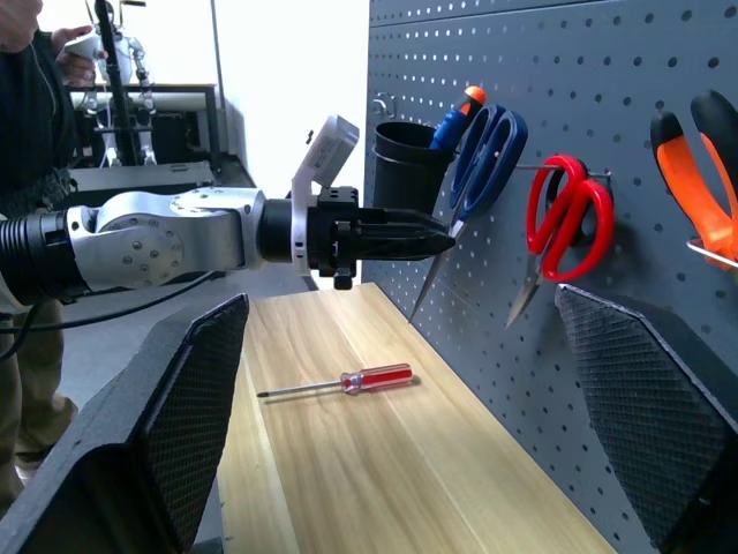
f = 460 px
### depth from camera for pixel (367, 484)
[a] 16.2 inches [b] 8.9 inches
a

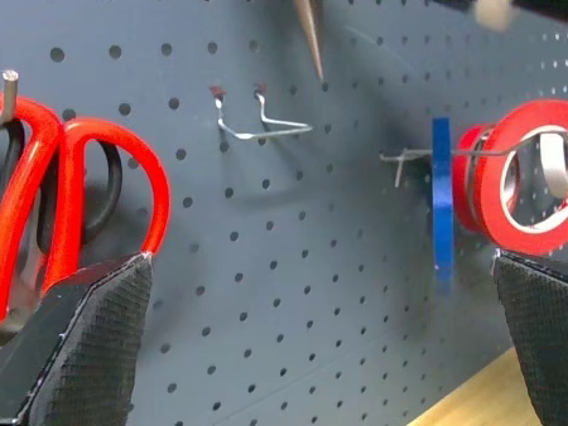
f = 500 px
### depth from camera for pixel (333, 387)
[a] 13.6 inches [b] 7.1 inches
a

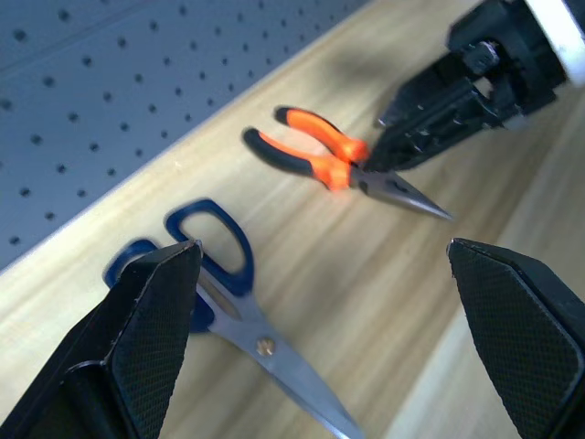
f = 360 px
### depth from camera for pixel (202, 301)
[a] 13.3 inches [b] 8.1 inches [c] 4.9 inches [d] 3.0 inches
b

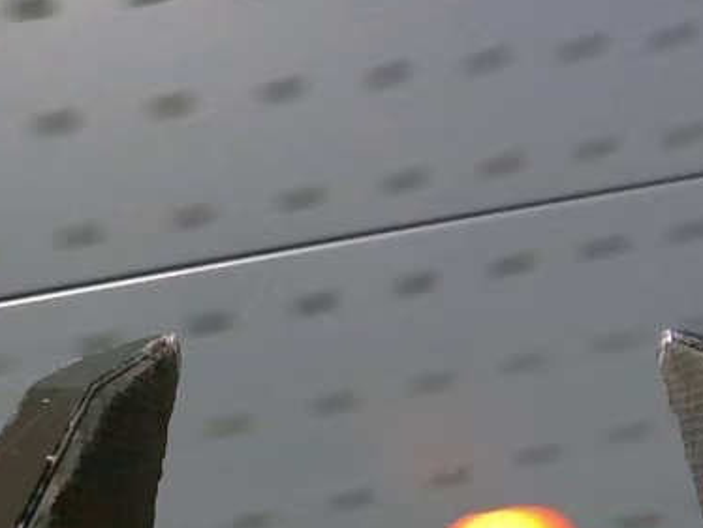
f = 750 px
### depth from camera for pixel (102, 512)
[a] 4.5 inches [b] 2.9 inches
b

